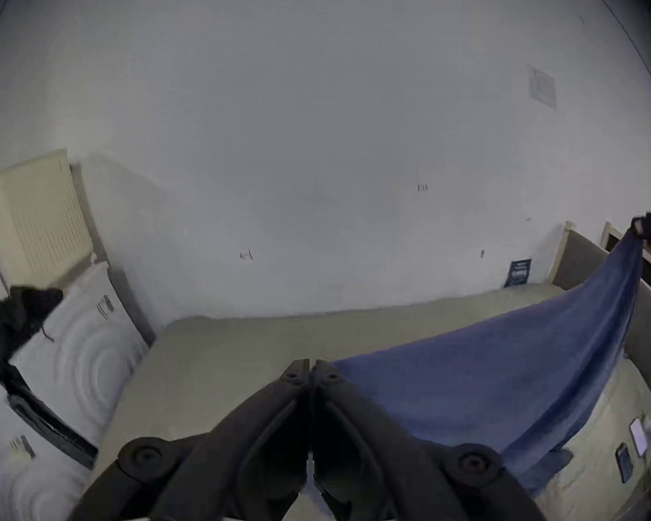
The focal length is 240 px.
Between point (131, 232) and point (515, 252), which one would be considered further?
point (515, 252)

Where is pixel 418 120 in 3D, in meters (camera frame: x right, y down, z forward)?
(0.308, -0.456, 0.653)

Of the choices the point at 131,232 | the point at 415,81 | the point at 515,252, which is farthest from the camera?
the point at 515,252

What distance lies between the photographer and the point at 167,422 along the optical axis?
1.568ft

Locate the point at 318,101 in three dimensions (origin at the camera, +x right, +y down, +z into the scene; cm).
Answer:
(-1.7, -48.7, 61.8)

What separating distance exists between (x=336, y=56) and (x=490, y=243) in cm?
93.5

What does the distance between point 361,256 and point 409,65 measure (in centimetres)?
70.0

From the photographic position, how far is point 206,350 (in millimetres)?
756

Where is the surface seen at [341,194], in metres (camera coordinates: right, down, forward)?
(0.053, -0.217, 0.762)

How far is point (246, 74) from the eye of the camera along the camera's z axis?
55.7 cm

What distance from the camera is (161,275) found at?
2.816ft

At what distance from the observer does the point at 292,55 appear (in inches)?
21.30

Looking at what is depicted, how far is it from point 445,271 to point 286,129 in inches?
32.29

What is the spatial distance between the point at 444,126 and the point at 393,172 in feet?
0.84

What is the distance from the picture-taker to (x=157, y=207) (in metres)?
0.73

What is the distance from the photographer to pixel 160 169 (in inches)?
26.20

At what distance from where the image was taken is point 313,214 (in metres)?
0.79

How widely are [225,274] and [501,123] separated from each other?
1.24m

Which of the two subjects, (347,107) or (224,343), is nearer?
(347,107)

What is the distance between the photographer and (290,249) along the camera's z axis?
842 millimetres

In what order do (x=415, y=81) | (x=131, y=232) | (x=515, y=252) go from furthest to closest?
(x=515, y=252) → (x=131, y=232) → (x=415, y=81)

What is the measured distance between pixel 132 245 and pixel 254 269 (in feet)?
1.87

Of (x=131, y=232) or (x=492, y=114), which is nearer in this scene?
(x=492, y=114)
